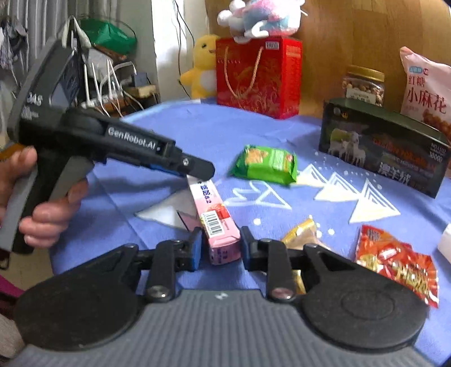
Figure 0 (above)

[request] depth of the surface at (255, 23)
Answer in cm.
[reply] 35.3 cm
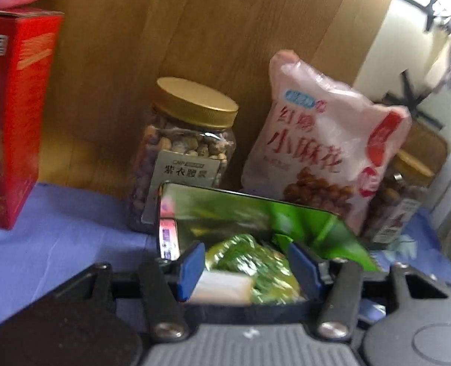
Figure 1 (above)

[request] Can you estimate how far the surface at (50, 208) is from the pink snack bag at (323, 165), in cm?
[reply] 32.0 cm
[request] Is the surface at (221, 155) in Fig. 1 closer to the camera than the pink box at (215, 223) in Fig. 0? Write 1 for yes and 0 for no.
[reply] 0
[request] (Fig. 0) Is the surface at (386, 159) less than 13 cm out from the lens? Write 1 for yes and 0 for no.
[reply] 0
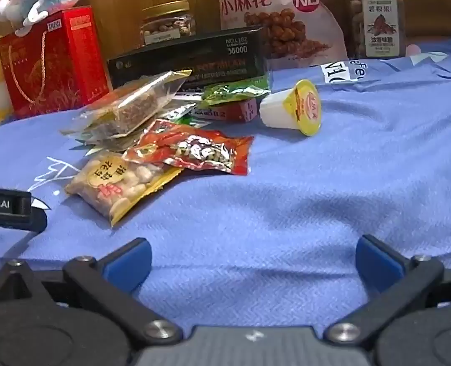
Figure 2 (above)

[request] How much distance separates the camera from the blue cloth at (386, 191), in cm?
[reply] 15.7 cm
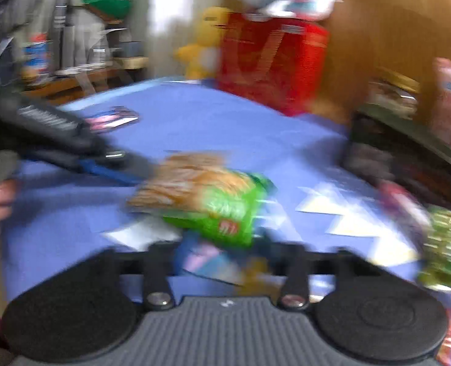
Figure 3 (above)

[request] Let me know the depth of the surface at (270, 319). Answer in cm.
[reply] 5.0 cm
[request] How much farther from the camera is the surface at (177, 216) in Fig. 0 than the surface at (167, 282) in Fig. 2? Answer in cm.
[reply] 5.9 cm
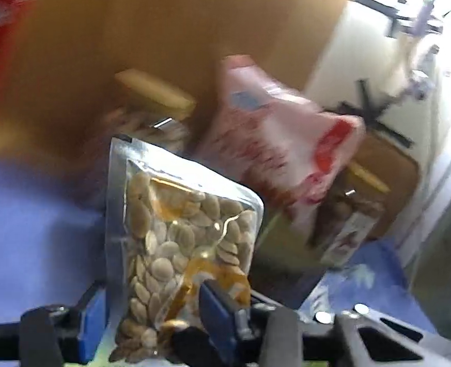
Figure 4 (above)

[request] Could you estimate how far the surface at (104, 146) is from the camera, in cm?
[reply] 39.2 cm
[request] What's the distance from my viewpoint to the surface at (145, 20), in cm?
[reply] 42.4 cm
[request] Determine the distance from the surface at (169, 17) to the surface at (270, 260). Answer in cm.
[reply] 30.4 cm
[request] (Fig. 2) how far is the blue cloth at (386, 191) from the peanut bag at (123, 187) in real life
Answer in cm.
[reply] 16.6 cm
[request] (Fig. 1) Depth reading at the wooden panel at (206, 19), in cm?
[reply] 27.3 cm
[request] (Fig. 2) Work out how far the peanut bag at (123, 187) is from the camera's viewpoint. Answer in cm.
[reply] 20.5 cm
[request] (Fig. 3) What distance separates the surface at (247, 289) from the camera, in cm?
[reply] 12.4 cm
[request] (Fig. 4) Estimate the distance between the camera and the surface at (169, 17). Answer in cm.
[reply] 43.3 cm
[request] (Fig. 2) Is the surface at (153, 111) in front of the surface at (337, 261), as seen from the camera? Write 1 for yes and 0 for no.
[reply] 0
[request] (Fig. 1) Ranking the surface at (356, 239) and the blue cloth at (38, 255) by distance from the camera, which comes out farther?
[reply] The surface at (356, 239)
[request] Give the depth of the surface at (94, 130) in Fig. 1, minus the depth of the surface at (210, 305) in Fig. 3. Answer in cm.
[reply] 25.5 cm
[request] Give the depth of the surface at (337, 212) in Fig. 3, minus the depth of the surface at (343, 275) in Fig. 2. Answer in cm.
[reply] 7.3 cm
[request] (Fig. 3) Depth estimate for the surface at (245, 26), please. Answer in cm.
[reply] 39.3 cm
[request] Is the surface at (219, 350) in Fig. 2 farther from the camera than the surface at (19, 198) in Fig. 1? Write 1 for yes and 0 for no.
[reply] 0
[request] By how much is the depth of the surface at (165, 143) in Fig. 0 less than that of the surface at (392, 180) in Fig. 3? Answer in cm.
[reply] 7.5 cm
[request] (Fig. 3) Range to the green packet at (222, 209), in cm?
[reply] 14.7 cm
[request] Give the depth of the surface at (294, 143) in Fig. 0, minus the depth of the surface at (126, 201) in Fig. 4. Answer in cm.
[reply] 17.6 cm
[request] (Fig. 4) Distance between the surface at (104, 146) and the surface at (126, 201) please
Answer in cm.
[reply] 26.9 cm
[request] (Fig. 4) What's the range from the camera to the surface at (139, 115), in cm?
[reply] 39.3 cm
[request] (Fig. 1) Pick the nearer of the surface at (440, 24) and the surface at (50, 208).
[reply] The surface at (50, 208)
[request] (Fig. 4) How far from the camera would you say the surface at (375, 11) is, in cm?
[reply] 54.4 cm
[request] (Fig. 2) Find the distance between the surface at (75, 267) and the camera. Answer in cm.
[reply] 8.3 cm
